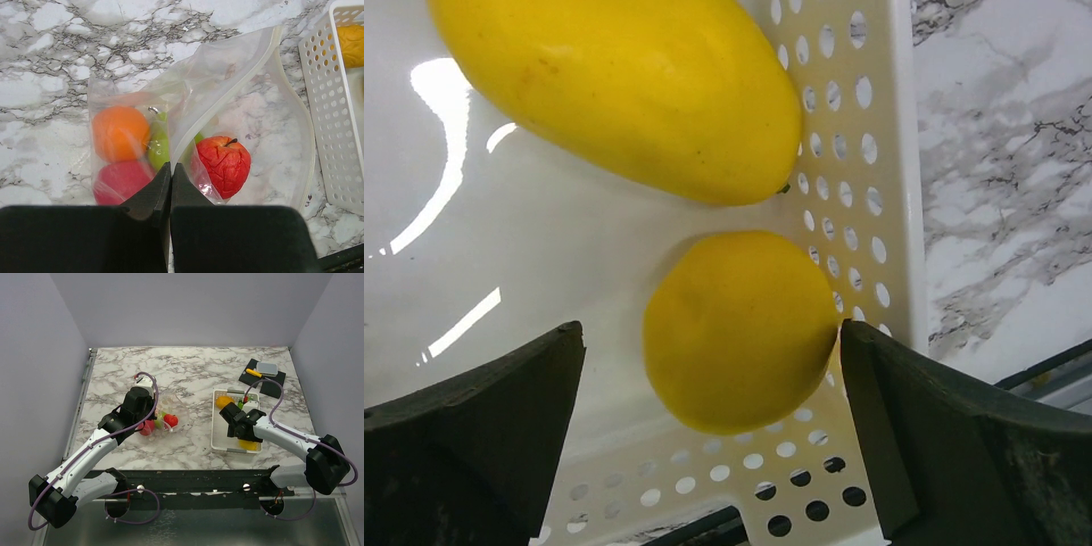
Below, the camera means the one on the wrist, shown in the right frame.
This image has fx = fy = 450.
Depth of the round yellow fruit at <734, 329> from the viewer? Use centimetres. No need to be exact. About 14 cm.
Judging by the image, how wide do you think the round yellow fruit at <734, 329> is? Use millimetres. I'd estimate 71 mm.
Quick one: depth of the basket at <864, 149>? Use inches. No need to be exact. Maybe 5 in.
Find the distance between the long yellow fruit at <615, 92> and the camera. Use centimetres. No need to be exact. The camera is 12 cm from the long yellow fruit at <615, 92>.
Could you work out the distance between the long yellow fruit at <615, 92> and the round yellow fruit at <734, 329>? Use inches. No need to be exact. That's roughly 3 in.
